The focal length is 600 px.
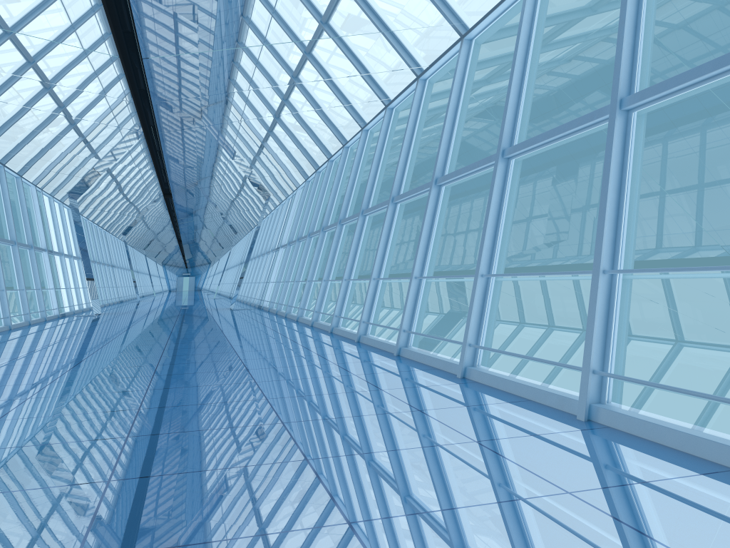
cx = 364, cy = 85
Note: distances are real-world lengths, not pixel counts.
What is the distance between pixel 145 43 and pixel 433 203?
171 inches

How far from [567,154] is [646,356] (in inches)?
559

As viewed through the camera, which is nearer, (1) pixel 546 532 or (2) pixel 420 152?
(1) pixel 546 532

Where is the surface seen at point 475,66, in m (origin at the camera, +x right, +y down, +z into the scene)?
(7.59, -1.35, 41.35)

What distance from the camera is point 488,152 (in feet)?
122

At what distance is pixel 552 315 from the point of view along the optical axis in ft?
119

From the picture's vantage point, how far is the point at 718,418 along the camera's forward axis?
1630 inches

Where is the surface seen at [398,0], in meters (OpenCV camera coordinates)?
(0.40, -1.03, 7.32)

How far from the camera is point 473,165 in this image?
743 centimetres

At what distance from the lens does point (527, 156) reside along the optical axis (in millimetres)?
39733

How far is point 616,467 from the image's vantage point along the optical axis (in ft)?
9.93

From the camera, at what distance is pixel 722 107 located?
49.7 meters

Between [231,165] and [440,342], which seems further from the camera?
[440,342]

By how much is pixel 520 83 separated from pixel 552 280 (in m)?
33.6

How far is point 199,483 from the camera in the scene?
2.97 m

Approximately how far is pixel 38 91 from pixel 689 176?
48.7m

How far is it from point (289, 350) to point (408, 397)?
409 centimetres

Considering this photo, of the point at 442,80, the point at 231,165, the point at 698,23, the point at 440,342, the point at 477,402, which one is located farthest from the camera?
the point at 698,23

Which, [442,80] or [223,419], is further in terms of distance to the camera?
[442,80]

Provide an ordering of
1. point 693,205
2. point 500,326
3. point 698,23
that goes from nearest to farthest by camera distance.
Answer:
1. point 500,326
2. point 693,205
3. point 698,23

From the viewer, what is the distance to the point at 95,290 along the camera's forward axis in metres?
22.9

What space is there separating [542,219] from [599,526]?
37889 mm

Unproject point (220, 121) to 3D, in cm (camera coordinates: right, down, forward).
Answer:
(-266, 66, 1113)
